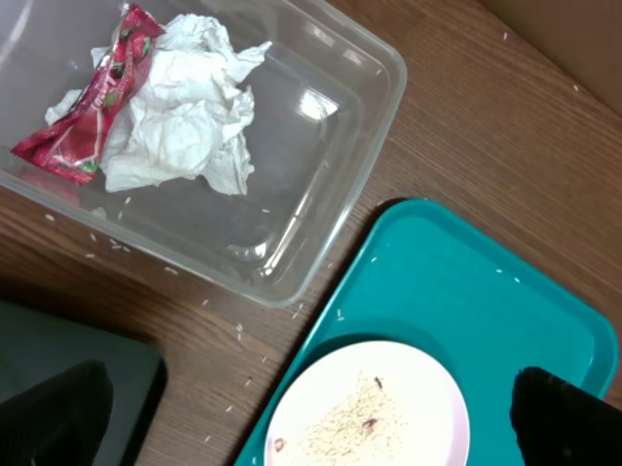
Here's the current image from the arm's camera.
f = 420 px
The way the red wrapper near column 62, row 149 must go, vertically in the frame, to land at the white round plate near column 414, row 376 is down.
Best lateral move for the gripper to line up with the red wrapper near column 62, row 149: left.
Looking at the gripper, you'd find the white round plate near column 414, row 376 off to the right in this shot.
